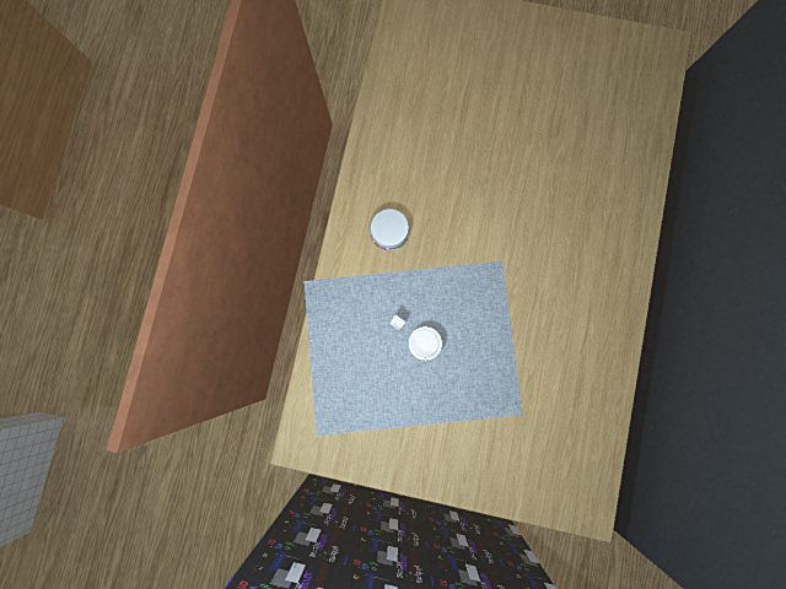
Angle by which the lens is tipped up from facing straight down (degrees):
7°
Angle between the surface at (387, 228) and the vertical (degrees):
90°
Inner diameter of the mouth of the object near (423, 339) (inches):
2.3 inches
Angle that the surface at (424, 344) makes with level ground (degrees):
0°
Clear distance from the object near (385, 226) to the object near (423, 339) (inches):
6.9 inches
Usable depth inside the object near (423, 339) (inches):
1.8 inches
